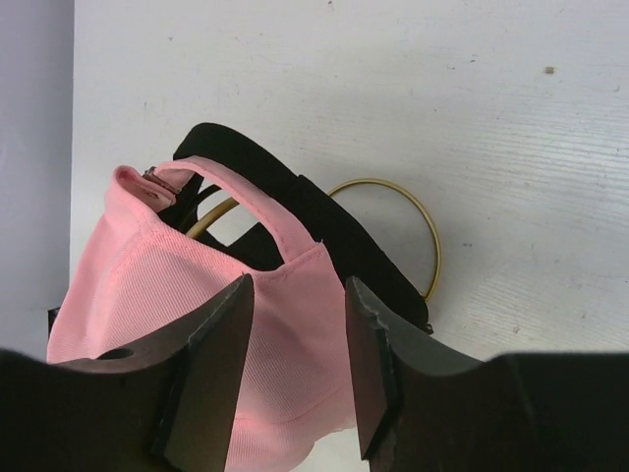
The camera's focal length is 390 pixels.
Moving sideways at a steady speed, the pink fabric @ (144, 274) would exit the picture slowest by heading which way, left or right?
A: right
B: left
A: right
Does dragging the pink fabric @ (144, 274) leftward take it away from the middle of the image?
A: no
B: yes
B: yes
